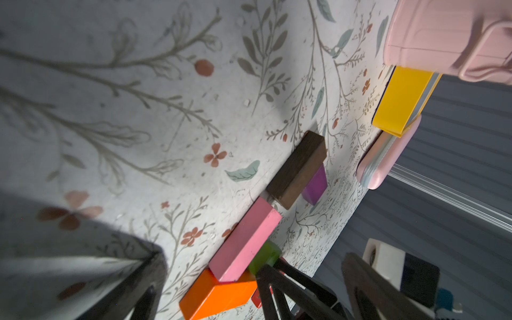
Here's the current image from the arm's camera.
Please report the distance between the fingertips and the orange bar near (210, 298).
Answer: 59mm in a straight line.
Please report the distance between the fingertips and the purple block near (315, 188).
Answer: 111mm in a straight line.
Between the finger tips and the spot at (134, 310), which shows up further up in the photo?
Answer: In the photo, the finger tips appear further up.
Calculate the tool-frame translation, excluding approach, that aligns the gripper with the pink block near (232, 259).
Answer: It's 17mm left and 28mm down in the gripper's frame.
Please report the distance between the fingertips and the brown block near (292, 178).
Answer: 63mm in a straight line.
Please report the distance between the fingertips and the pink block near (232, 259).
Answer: 39mm in a straight line.
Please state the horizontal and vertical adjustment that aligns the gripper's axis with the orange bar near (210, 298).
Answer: The sideways and vertical offset from the gripper's axis to the orange bar near (210, 298) is 31mm left and 49mm down.
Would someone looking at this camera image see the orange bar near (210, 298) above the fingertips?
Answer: No.
